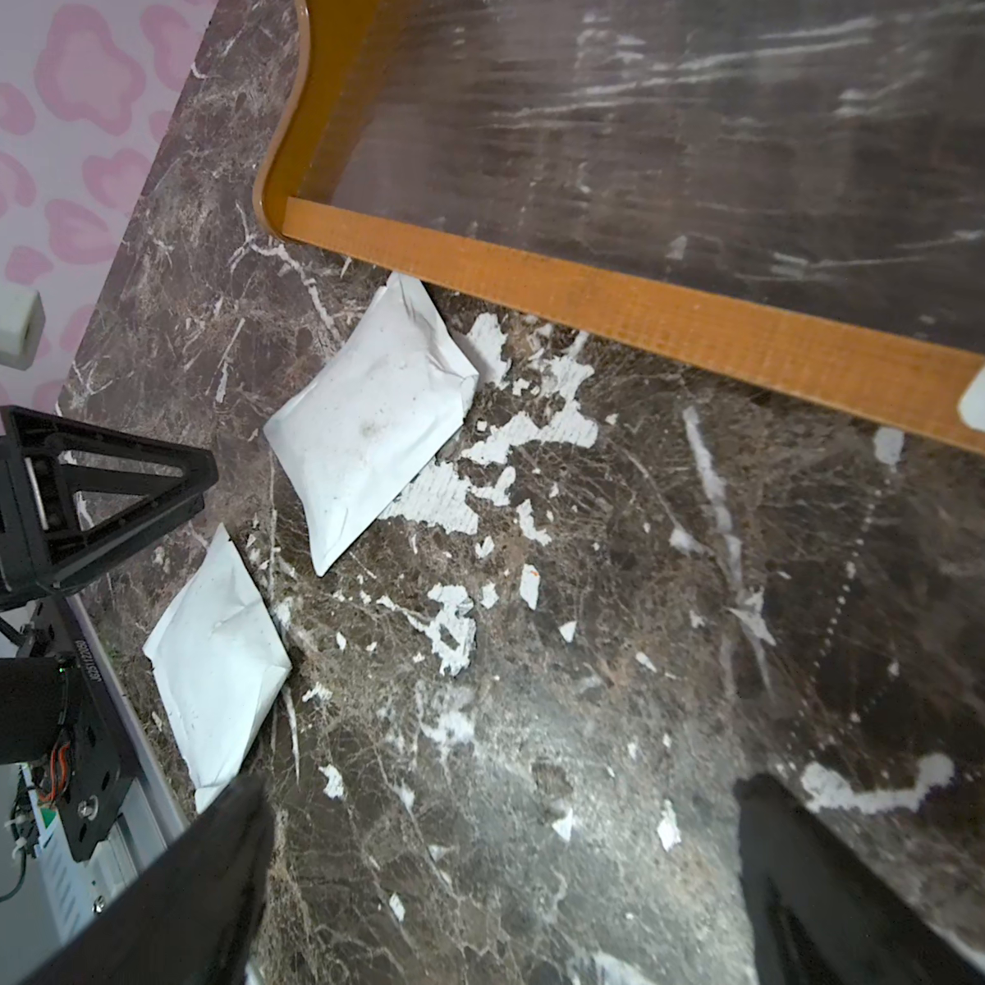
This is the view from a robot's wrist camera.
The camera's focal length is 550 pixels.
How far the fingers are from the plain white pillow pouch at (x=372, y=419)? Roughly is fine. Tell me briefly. Right now, the plain white pillow pouch at (x=372, y=419) is 8 in from the gripper tips.
